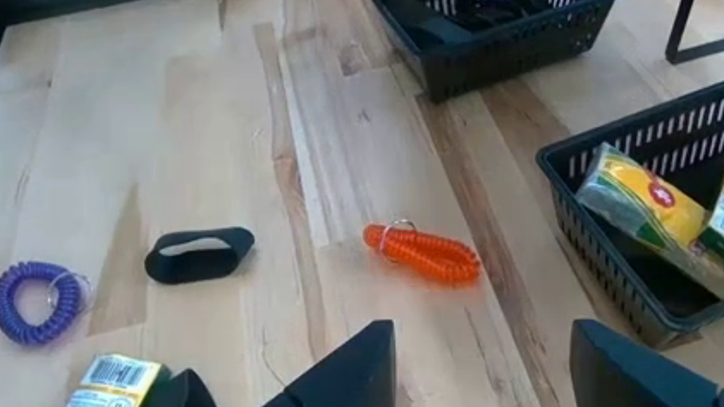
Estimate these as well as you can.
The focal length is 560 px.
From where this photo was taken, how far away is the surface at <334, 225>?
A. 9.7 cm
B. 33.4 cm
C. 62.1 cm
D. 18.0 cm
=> B
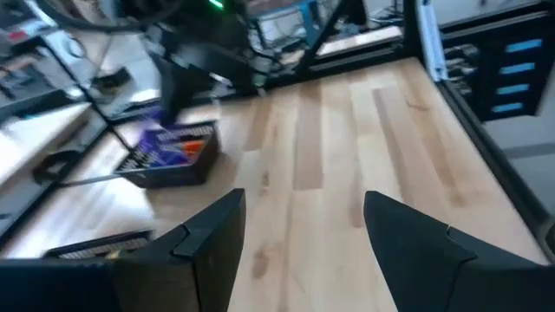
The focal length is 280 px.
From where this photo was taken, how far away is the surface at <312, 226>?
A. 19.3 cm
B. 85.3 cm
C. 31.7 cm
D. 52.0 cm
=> C
